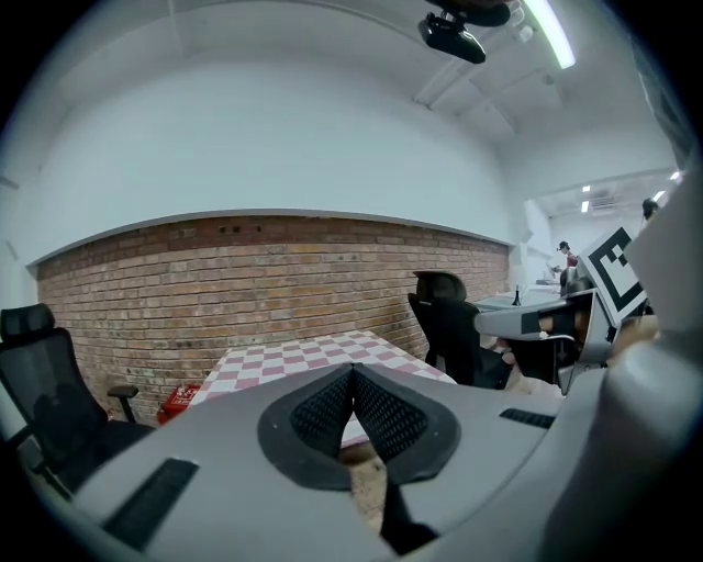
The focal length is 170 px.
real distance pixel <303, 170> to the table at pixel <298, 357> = 91 centimeters
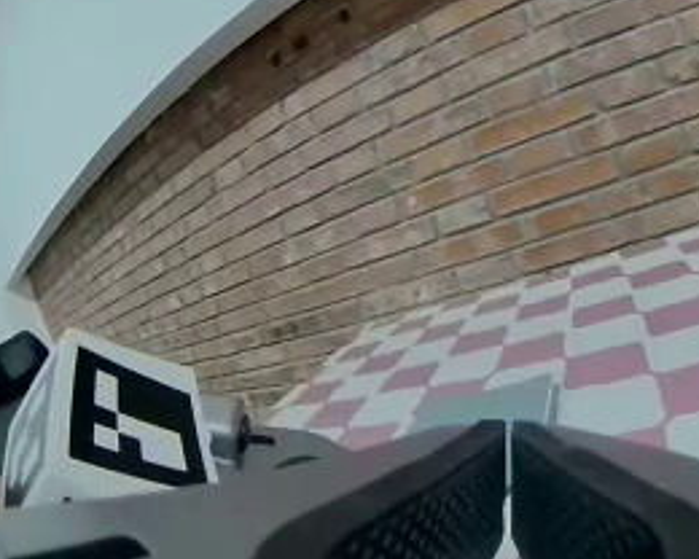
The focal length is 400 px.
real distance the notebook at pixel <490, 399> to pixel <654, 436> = 17 centimeters
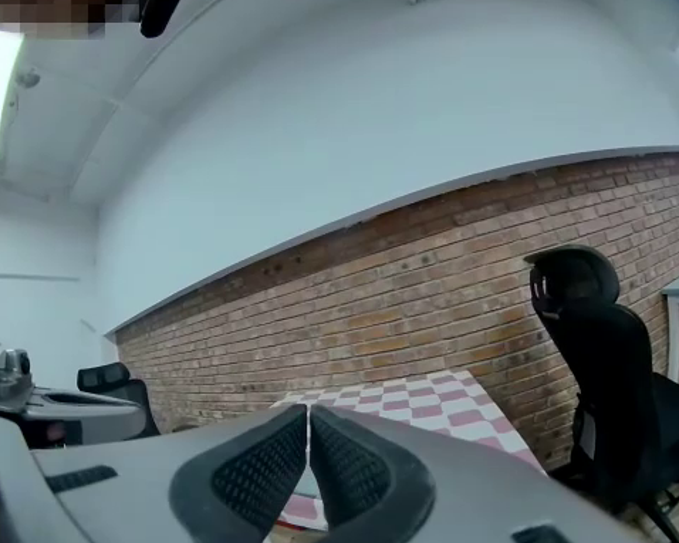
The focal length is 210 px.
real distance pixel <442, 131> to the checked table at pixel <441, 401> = 96 centimeters
